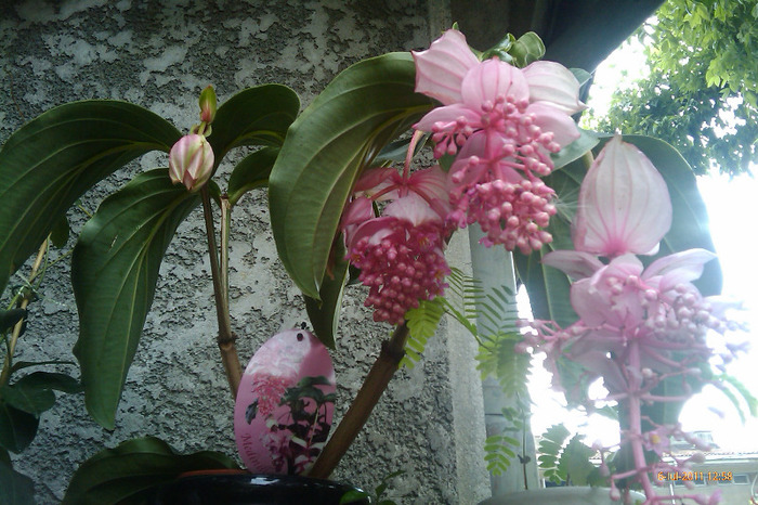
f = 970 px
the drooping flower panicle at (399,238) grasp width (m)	0.08
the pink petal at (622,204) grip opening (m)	0.08
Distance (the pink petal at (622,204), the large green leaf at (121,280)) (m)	0.52
